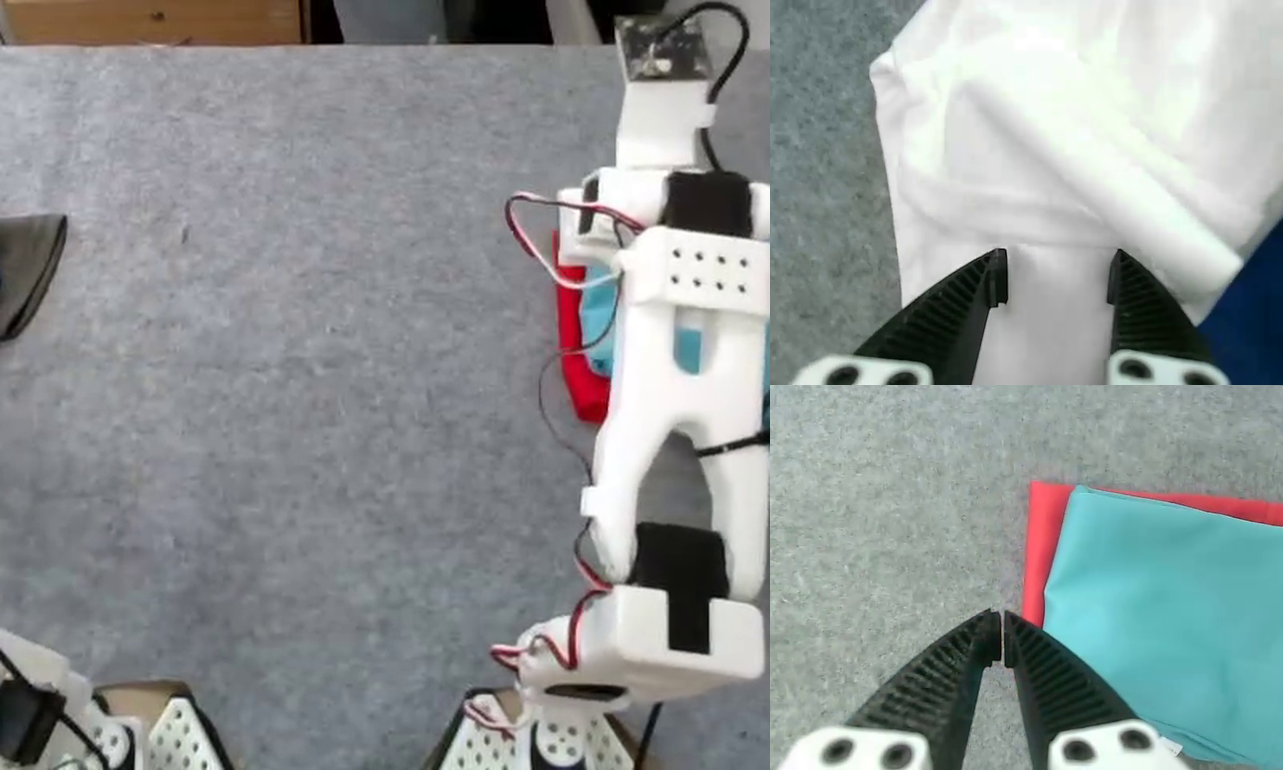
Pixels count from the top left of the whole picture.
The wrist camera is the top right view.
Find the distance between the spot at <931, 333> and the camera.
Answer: It's roughly 8.7 cm from the lens.
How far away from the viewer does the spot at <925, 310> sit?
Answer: 9.3 cm, roughly.
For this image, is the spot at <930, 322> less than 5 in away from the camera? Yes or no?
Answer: yes
